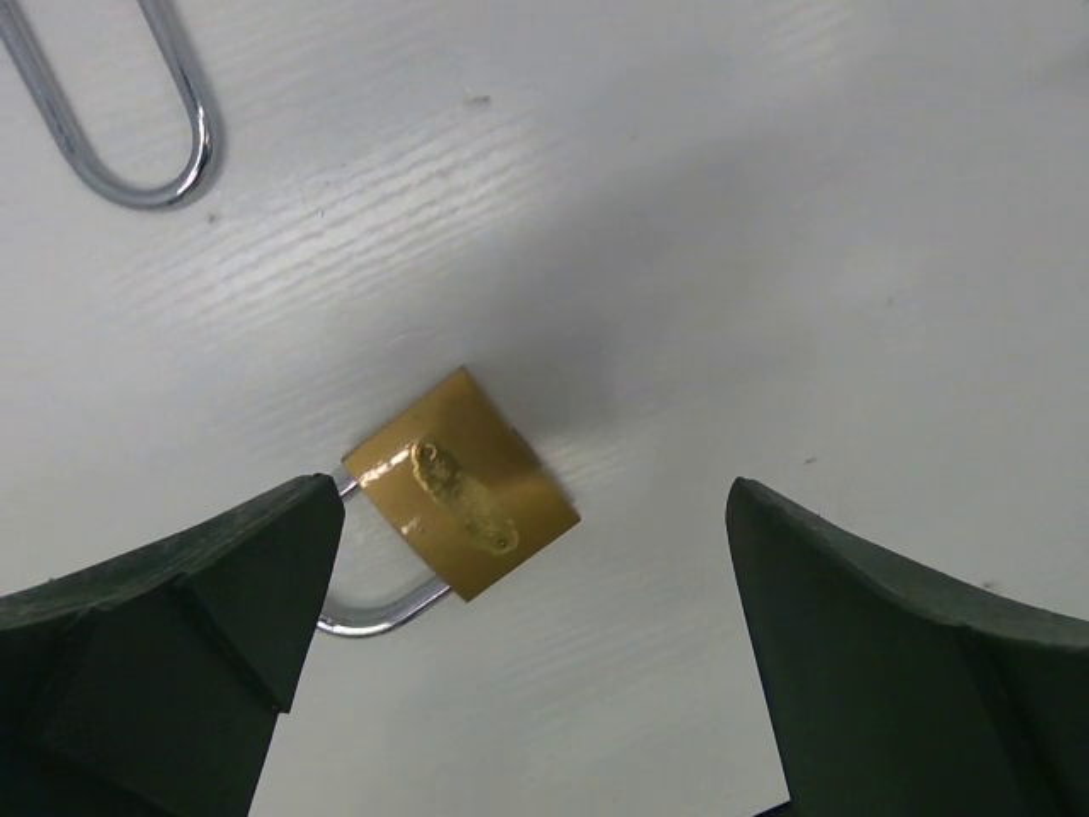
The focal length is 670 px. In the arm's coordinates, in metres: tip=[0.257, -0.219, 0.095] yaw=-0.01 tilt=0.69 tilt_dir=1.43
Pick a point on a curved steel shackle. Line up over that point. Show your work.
Curved steel shackle: at (206, 140)
Spot straight below the gripper: (515, 413)
Error right in the image ≈ -0.093 m
Error up in the image ≈ 0.086 m
Image right, in the arm's axes = (cos(yaw), sin(yaw)) = (cos(-0.01), sin(-0.01)) = (1.000, -0.010)
Image up, in the arm's axes = (-sin(yaw), cos(yaw)) = (0.010, 1.000)
Move = error right × image right + error up × image up = -0.093 × (1.000, -0.010) + 0.086 × (0.010, 1.000) = (-0.092, 0.087) m
Target = tip + move = (0.257, -0.219) + (-0.092, 0.087) = (0.165, -0.132) m
Length of the move = √((-0.092)² + 0.087²) = 0.127 m
Lined up already (within 0.02 m)? 0.127 ≥ 0.02, so no
